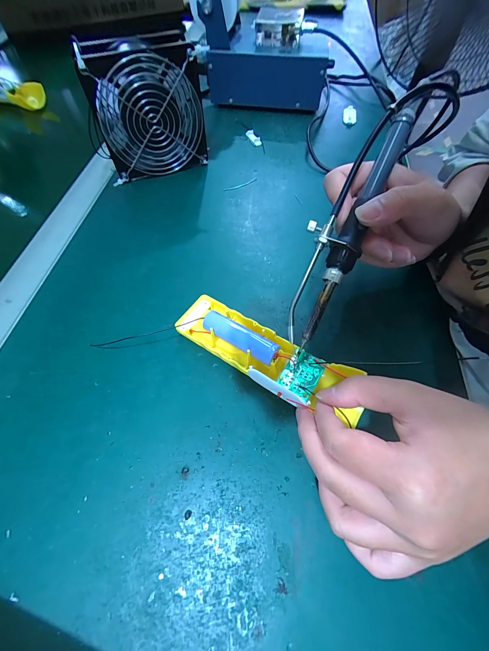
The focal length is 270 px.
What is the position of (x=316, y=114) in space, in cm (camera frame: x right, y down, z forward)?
(11.6, -34.2, 43.4)

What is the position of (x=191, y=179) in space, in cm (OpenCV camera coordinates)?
(-7.1, -19.9, 36.4)

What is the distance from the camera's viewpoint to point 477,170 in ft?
0.937

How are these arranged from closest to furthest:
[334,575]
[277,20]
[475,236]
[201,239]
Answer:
1. [334,575]
2. [475,236]
3. [201,239]
4. [277,20]

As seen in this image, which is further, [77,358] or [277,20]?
[277,20]

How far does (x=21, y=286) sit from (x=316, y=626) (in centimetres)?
35.7

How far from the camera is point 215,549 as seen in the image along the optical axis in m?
0.171

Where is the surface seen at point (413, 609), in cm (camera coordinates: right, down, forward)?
(9.8, 16.5, 15.6)

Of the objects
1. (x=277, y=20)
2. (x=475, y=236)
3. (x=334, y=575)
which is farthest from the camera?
(x=277, y=20)

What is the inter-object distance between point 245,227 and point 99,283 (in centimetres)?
17.2

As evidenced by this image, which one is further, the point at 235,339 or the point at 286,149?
the point at 286,149

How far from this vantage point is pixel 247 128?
411 millimetres

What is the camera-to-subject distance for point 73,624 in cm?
15.4

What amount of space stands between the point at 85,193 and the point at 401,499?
42.2cm

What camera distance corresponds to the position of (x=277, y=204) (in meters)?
0.336

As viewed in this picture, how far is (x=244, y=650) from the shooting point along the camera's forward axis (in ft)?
0.488

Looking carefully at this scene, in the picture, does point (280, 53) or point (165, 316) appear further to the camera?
point (280, 53)

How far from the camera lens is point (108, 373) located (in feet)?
0.748

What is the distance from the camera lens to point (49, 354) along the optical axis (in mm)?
236

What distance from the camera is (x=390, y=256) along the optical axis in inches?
7.63

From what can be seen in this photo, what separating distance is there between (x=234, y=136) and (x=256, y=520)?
475mm

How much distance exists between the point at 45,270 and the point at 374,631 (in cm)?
38.5

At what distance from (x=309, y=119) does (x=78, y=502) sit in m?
0.563
